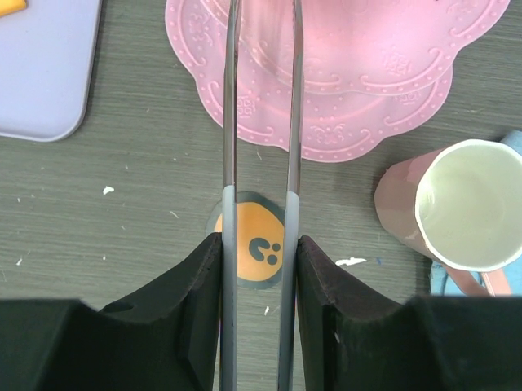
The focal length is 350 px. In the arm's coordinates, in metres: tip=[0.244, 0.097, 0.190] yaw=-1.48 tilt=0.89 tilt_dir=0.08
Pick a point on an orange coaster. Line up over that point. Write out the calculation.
Orange coaster: at (254, 244)
Spot straight below the gripper: (260, 223)
Error right in the picture: about -0.006 m
Error up in the picture: about -0.020 m
Picture right, in the arm's axes = (cos(yaw), sin(yaw)) = (cos(-1.48), sin(-1.48)) = (0.091, -0.996)
Picture up, in the arm's axes = (-sin(yaw), cos(yaw)) = (0.996, 0.091)
Move = error right * picture right + error up * picture up = -0.006 * (0.091, -0.996) + (-0.020) * (0.996, 0.091) = (-0.020, 0.004) m
New position = tip + move = (0.244, 0.097) + (-0.020, 0.004) = (0.224, 0.101) m
Length of the move = sqrt((-0.020)^2 + 0.004^2) = 0.02040 m
Already lined up (within 0.02 m)? 0.02040 >= 0.02, so no
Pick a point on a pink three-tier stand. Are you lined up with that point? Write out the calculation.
Pink three-tier stand: at (316, 106)
Spot straight below the gripper: (260, 223)
Error right in the picture: about 0.051 m
Error up in the picture: about 0.107 m
Picture right, in the arm's axes = (cos(yaw), sin(yaw)) = (cos(-1.48), sin(-1.48)) = (0.091, -0.996)
Picture up, in the arm's axes = (-sin(yaw), cos(yaw)) = (0.996, 0.091)
Move = error right * picture right + error up * picture up = 0.051 * (0.091, -0.996) + 0.107 * (0.996, 0.091) = (0.111, -0.041) m
New position = tip + move = (0.244, 0.097) + (0.111, -0.041) = (0.355, 0.056) m
Length of the move = sqrt(0.111^2 + (-0.041)^2) = 0.118 m
Lined up (within 0.02 m)? 0.118 >= 0.02, so no
